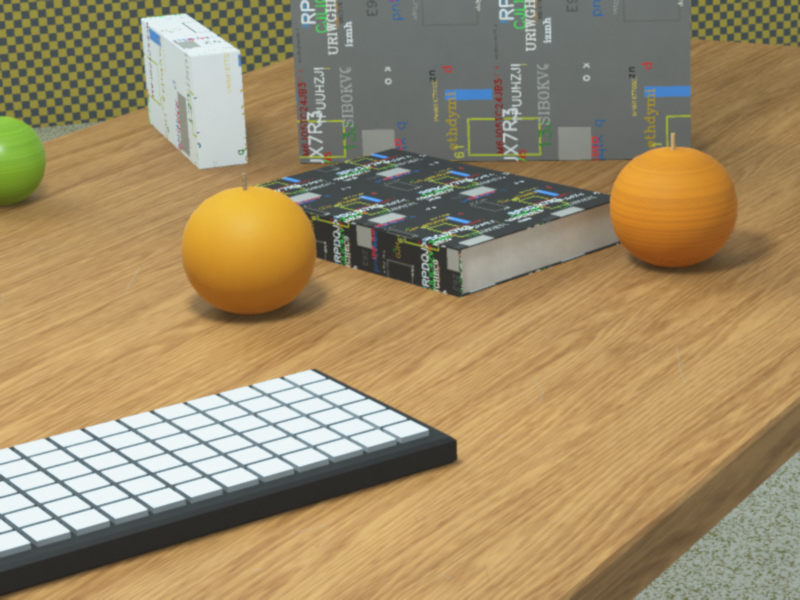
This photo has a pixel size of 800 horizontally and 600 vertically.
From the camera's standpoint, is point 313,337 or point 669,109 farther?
point 669,109

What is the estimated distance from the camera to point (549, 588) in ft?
3.001

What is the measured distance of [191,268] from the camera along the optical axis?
4.146ft

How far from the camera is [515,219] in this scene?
4.416ft

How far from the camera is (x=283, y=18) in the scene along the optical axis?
4.798 metres

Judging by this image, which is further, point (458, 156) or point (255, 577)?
point (458, 156)

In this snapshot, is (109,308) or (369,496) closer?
(369,496)

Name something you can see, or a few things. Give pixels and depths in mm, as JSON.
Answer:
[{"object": "book", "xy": [445, 220], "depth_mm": 1351}]

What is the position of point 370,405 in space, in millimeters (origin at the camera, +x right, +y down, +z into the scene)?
(-15, 53, 1084)

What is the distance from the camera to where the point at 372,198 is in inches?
55.43

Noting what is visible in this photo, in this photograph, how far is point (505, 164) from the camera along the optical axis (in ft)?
5.242

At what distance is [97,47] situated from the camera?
4714mm

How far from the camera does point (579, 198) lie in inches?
54.56

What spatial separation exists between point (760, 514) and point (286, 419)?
1.617m

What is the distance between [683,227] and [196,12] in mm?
3549

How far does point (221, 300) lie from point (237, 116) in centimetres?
38.3

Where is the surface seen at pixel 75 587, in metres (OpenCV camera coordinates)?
(-0.140, 0.124, 0.936)

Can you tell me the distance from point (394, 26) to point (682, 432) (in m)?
0.591
